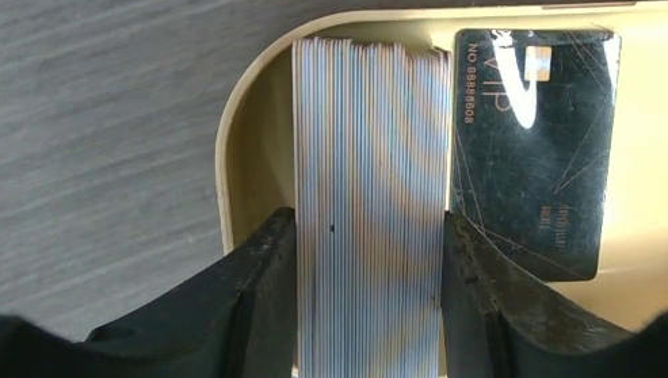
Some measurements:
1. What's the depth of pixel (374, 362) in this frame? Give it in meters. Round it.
0.14 m
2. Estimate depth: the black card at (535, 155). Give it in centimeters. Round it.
18 cm
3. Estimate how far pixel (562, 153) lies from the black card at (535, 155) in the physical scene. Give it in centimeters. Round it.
1 cm
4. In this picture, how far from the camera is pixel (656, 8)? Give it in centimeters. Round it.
16 cm
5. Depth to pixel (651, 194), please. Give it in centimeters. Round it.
20 cm
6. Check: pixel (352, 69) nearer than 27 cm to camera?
Yes
